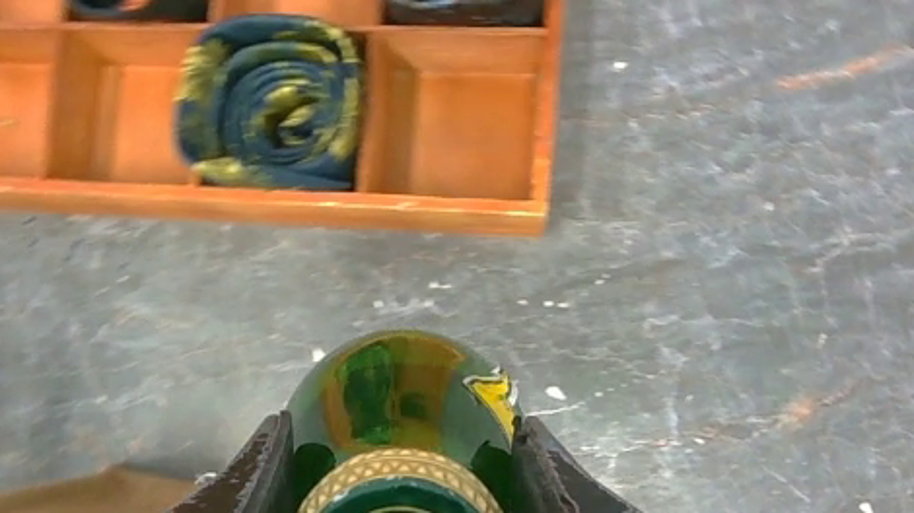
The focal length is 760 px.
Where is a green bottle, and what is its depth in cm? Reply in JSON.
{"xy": [405, 416], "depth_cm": 13.6}
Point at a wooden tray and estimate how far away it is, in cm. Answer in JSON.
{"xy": [34, 109], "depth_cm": 43.8}
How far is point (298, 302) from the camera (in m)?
0.413
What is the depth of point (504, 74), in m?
0.404
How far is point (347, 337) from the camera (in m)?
0.409
